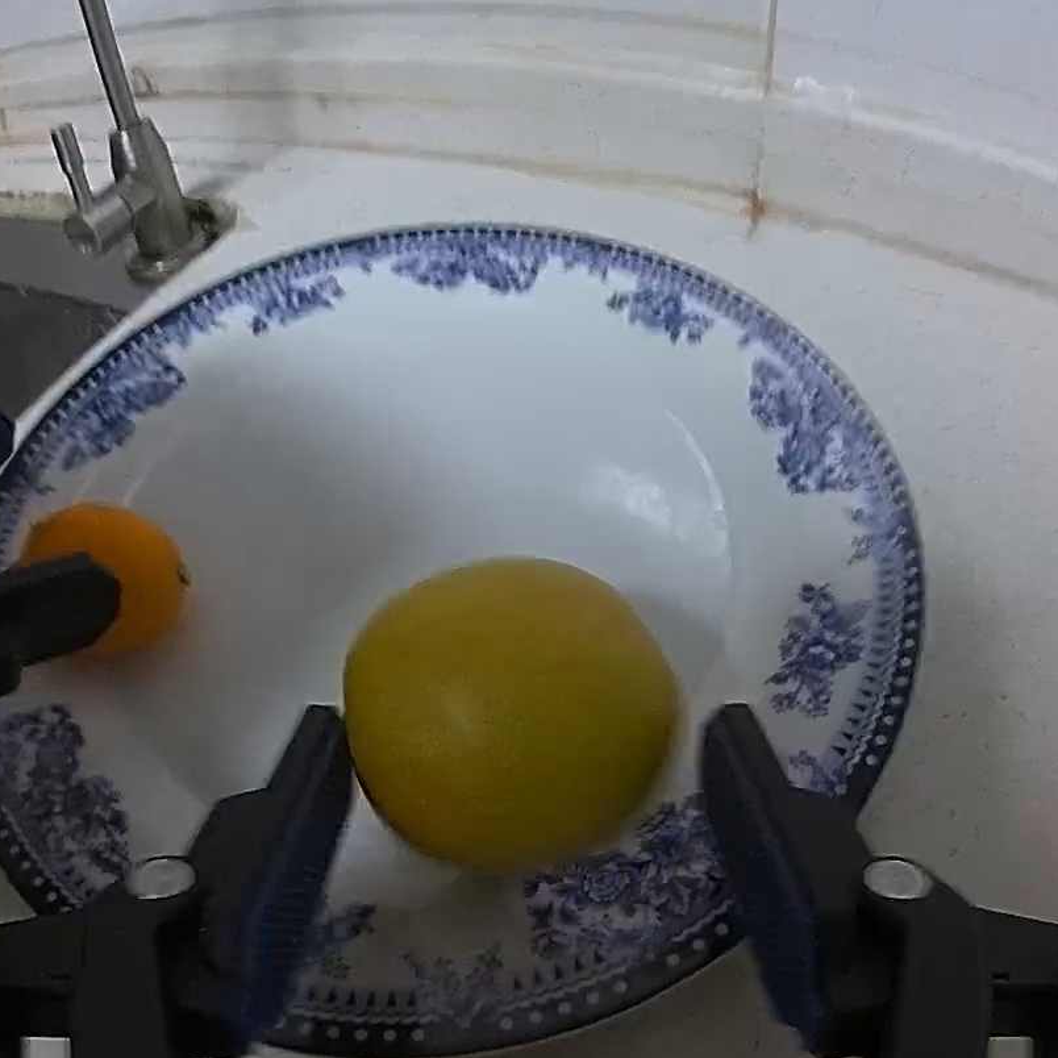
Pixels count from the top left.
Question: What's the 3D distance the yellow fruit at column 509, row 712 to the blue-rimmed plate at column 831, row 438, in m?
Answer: around 0.121 m

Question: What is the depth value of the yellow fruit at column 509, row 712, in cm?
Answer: around 9.0 cm

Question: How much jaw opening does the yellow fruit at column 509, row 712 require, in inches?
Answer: around 1.7 in

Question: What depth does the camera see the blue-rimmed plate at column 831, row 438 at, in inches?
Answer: around 7.0 in

